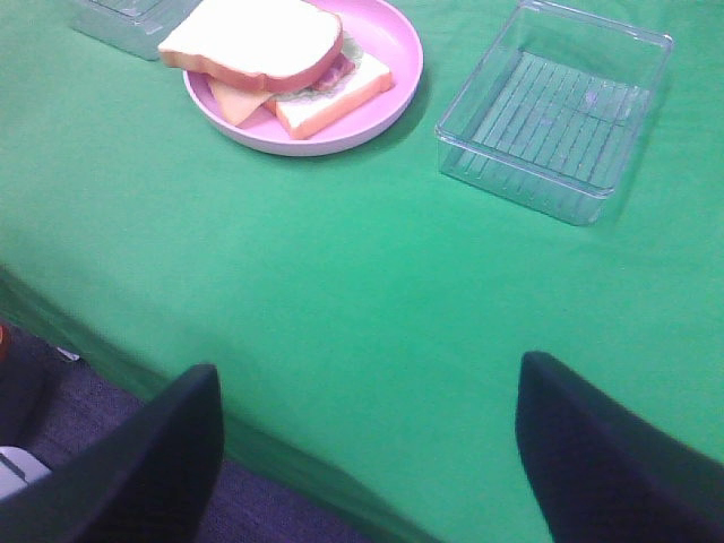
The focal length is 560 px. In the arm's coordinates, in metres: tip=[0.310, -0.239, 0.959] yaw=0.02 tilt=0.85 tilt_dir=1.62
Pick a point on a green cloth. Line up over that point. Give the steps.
Green cloth: pixel (365, 296)
Going straight down, the gripper lands at: (364, 494)
Gap right in the image ≈ 0.002 m
Gap up in the image ≈ 0.126 m
Image right, in the arm's axes = (cos(yaw), sin(yaw)) = (cos(0.02), sin(0.02)) = (1.000, 0.020)
Image up, in the arm's axes = (-sin(yaw), cos(yaw)) = (-0.020, 1.000)
Move = gap right * image right + gap up * image up = 0.002 * (1.000, 0.020) + 0.126 * (-0.020, 1.000) = (-0.001, 0.126) m
Target = tip + move = (0.310, -0.239) + (-0.001, 0.126) = (0.309, -0.113) m
Distance to move = sqrt((-0.001)^2 + 0.126^2) = 0.126 m
Lined up to begin with (within 0.02 m)? 0.126 >= 0.02, so no
